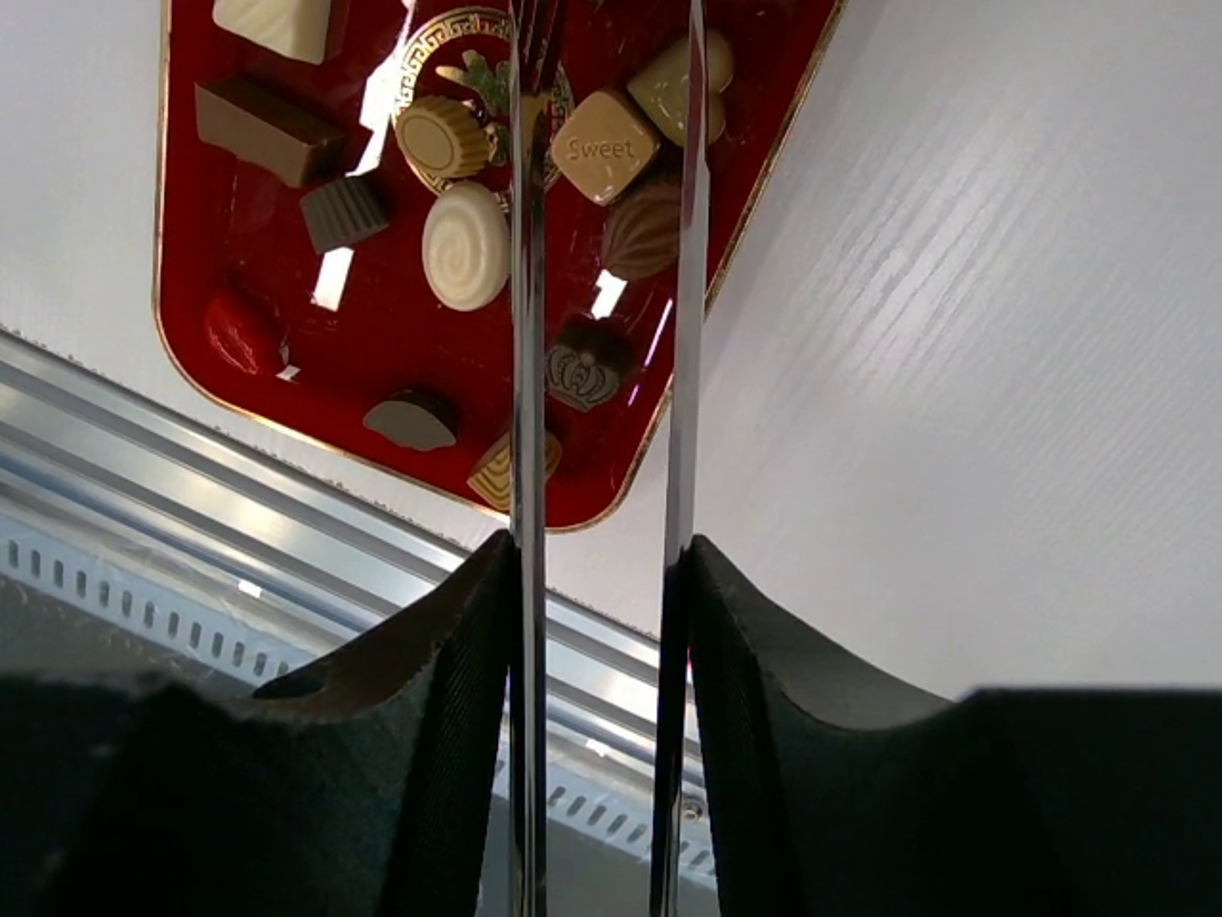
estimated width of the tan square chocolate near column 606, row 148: 2.7 cm
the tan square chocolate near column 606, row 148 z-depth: 20.3 cm
